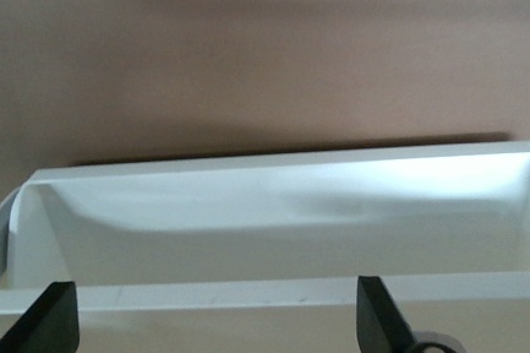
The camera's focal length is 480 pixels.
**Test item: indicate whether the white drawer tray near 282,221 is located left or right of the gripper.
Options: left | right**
right

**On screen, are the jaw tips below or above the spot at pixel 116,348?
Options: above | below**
above

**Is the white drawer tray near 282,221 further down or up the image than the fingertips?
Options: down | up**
up

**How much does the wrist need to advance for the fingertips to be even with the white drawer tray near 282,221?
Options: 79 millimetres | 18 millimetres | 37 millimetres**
79 millimetres

